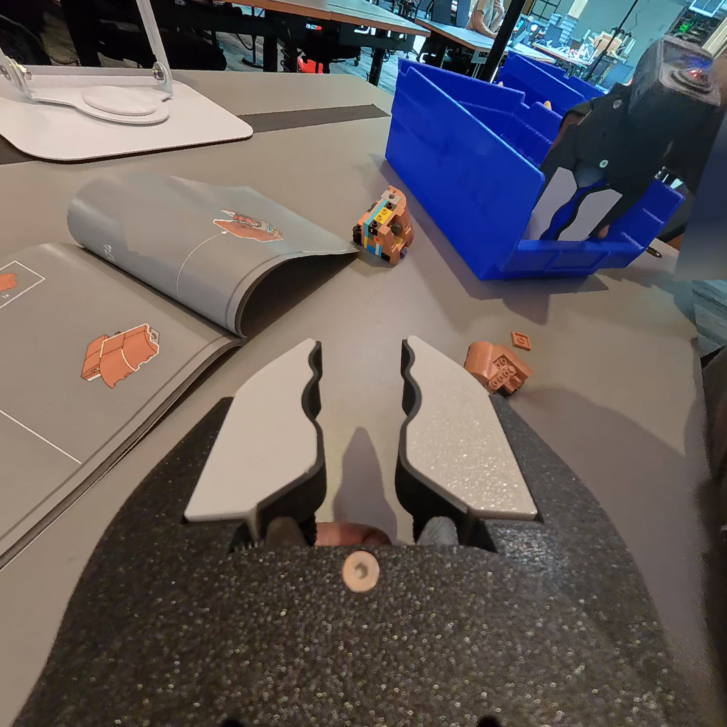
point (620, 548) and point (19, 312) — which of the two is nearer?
point (620, 548)

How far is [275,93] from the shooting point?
0.480 metres

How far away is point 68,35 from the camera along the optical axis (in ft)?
5.233

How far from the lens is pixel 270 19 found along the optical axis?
5.064ft

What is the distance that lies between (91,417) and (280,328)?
0.110 meters

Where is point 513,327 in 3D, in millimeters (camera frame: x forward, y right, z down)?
(281, 138, -33)

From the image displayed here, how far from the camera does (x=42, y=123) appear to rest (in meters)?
0.271

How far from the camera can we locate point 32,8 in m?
0.981

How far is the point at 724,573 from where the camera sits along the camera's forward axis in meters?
0.188

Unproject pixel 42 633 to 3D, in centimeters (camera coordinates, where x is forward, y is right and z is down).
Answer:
(10.6, -11.2, 9.4)

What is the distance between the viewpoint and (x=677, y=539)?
19.3 centimetres

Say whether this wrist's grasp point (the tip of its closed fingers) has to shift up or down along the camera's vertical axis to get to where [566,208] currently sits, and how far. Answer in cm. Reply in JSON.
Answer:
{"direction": "up", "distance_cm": 17.9}

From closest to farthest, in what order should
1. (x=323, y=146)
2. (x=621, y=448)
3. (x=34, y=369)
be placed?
(x=34, y=369) < (x=621, y=448) < (x=323, y=146)

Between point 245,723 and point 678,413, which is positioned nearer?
point 245,723

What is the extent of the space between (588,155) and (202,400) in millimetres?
375

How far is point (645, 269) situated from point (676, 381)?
23.8cm

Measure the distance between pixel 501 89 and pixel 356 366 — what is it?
0.476 meters

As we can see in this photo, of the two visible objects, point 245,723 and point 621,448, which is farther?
point 621,448

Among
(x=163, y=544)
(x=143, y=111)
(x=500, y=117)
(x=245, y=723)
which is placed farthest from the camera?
(x=500, y=117)

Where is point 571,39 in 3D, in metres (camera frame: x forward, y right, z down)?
(4.483, 3.064, -4.767)

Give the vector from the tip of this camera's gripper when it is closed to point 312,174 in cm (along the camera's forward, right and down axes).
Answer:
(21.1, -5.8, -21.1)

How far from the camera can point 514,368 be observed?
225mm

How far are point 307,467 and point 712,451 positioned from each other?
1.176 ft

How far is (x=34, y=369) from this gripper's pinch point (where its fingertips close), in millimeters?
159

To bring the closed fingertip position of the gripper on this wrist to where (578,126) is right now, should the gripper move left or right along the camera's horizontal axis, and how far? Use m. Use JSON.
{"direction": "right", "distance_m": 0.193}

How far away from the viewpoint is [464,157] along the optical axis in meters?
0.299

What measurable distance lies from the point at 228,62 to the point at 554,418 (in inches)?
163.37
